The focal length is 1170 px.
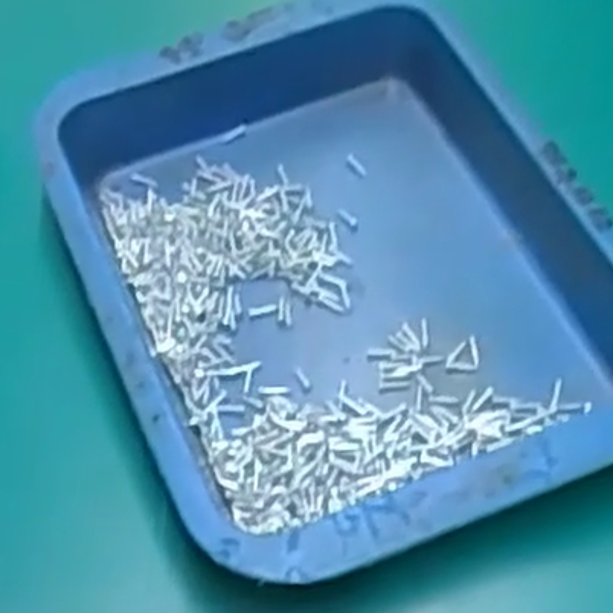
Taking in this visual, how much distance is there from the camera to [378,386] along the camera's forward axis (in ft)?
0.908

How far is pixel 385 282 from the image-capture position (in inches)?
11.70

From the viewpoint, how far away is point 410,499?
9.29 inches

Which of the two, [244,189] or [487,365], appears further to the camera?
[244,189]

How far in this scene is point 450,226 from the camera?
0.981ft

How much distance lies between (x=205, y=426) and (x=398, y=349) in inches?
1.98

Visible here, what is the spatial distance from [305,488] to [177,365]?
0.147 feet

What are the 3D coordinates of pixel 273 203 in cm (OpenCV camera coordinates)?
(-0.9, -2.7, 30.9)

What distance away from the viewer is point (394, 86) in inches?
13.24

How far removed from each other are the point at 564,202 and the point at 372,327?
0.179ft

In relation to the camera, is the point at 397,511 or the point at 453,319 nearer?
the point at 397,511

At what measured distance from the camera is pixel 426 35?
327 millimetres

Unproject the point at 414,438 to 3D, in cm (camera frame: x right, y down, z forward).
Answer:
(2.5, 3.0, 26.9)

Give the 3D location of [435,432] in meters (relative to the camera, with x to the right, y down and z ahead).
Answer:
(0.030, 0.029, 0.270)

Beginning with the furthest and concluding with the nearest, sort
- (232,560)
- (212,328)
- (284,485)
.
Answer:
(212,328) → (284,485) → (232,560)

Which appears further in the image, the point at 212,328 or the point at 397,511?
the point at 212,328

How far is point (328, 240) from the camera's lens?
305mm

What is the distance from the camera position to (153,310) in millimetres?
287

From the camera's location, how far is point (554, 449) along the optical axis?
0.797 ft

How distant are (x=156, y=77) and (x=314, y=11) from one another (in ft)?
0.153

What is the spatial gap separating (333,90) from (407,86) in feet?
0.069

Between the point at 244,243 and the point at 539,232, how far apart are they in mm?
74

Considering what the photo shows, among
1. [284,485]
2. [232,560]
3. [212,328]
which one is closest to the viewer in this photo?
[232,560]
